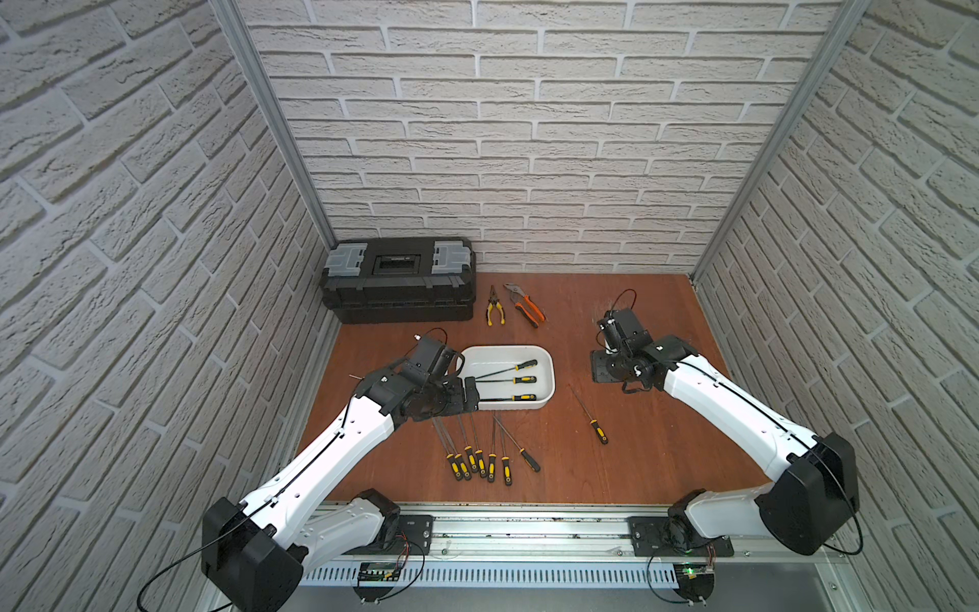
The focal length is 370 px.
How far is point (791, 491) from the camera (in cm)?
41.5
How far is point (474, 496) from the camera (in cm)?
80.8
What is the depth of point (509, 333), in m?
1.080
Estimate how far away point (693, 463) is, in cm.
85.6
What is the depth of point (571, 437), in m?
0.888
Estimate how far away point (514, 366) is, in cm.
100.0
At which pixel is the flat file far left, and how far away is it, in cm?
(452, 459), 85.0 cm
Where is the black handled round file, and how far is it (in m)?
(534, 464), 0.840 m
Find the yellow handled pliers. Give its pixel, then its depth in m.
(493, 301), 1.144 m
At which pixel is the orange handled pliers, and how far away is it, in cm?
(518, 298), 116.0 cm
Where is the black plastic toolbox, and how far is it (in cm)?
(432, 278), 97.9 cm
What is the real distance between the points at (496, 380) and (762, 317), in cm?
71.5
